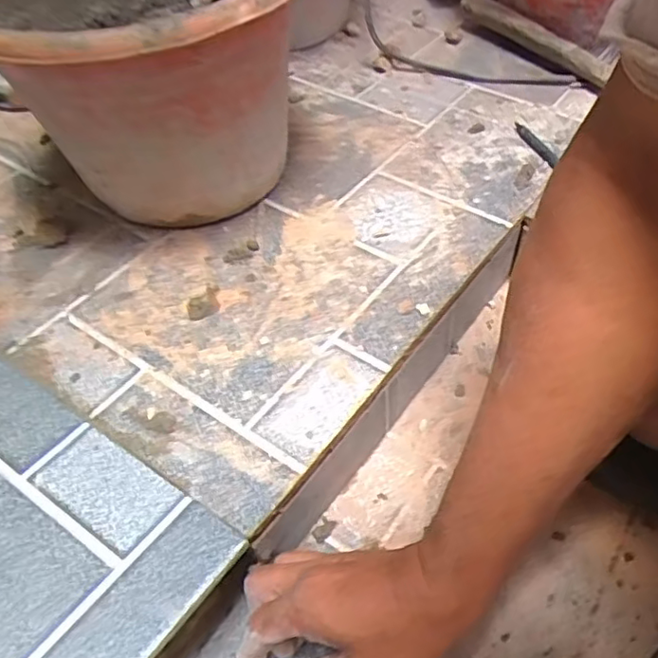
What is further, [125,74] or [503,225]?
[503,225]

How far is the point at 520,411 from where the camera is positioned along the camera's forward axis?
0.31 metres

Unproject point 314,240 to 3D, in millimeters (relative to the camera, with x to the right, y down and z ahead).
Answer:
(-12, -80, 559)

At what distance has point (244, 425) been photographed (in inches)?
17.31

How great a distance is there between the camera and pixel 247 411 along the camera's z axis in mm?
447

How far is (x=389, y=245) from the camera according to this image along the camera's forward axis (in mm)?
549

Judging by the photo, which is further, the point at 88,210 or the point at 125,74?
the point at 88,210

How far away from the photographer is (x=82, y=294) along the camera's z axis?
54.1cm

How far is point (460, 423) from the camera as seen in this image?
516 mm

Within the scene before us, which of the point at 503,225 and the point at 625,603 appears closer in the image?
the point at 625,603

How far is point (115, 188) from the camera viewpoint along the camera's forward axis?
0.54 metres

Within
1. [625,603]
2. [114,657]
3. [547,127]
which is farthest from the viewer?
[547,127]

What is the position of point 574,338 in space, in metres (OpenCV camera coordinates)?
(0.122, 0.005, 0.292)

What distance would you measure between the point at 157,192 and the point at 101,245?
0.08 m

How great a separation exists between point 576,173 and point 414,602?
0.24 metres

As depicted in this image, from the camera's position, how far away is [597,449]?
313mm

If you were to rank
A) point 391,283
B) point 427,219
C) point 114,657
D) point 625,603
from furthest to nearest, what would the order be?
1. point 427,219
2. point 391,283
3. point 625,603
4. point 114,657

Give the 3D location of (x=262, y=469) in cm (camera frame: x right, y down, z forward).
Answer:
(-4.4, 9.5, 41.5)

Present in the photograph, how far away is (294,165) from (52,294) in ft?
0.84

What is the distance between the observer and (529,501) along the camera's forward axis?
31.3cm

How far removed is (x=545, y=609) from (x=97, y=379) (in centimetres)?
36.9

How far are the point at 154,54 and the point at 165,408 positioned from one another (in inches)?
9.51

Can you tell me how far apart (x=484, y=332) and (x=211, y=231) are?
0.892ft
